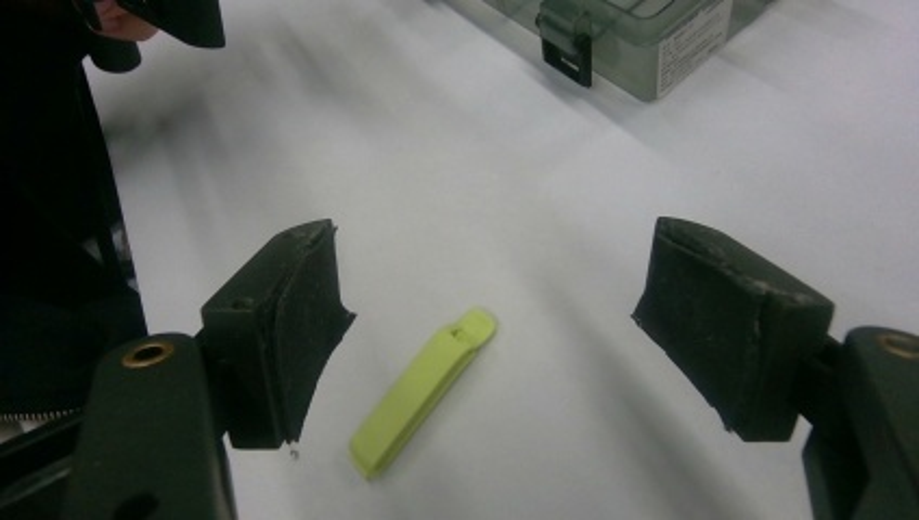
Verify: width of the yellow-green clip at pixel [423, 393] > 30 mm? No.
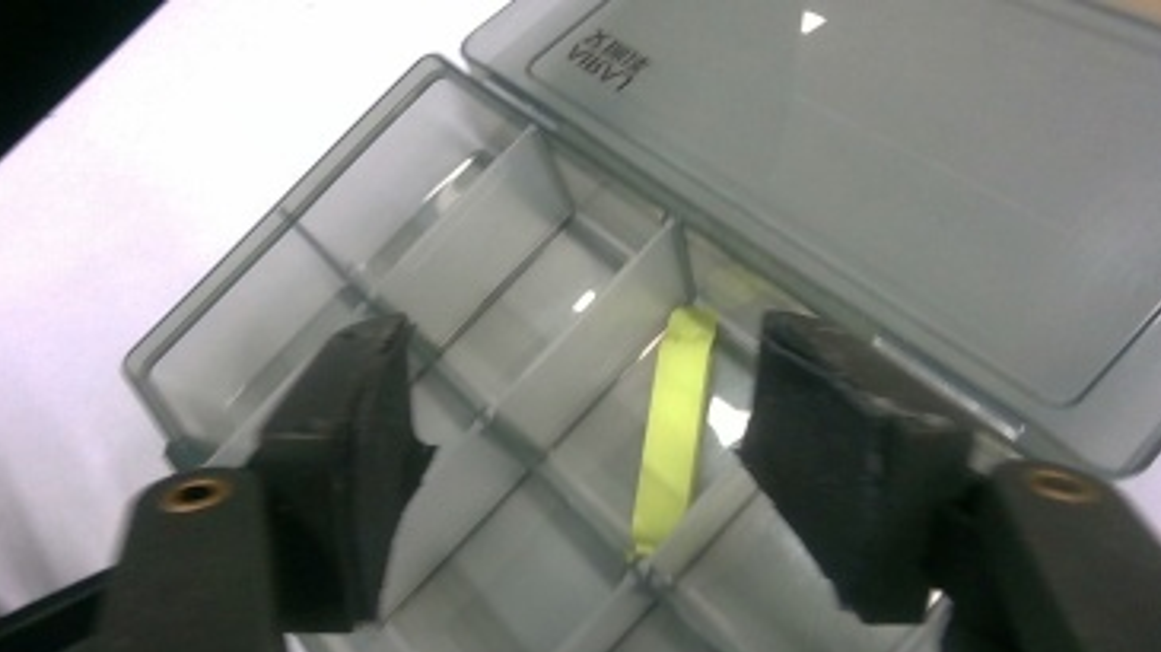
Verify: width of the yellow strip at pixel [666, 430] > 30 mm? No.
